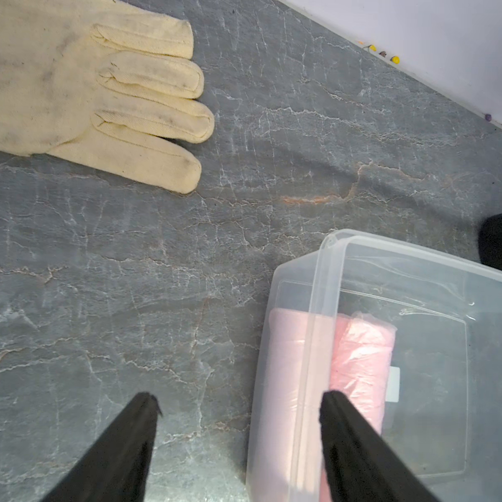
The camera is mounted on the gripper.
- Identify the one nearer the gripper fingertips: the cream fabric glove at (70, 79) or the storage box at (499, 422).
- the cream fabric glove
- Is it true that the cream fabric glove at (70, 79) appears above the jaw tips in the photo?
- yes
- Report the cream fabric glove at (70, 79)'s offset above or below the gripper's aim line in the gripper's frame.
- up 0.098 m
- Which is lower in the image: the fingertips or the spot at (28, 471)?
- the spot at (28, 471)
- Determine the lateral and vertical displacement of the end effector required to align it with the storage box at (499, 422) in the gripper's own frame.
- right 0.304 m and down 0.223 m
